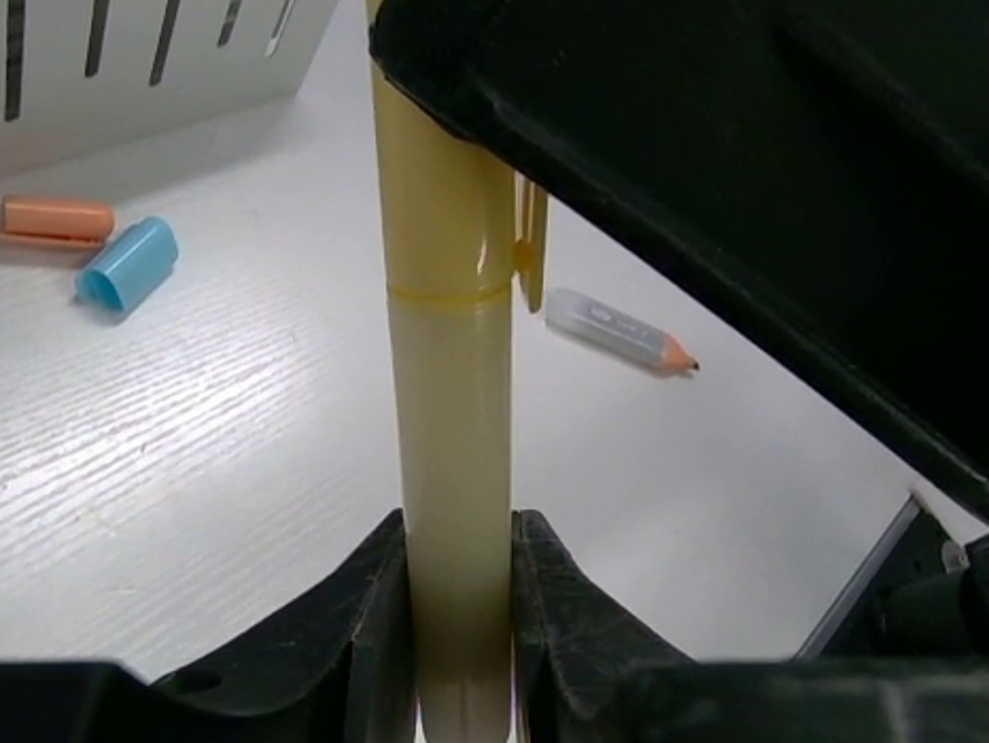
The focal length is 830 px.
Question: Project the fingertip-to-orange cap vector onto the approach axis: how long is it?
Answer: 7.4 in

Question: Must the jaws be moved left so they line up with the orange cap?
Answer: Yes

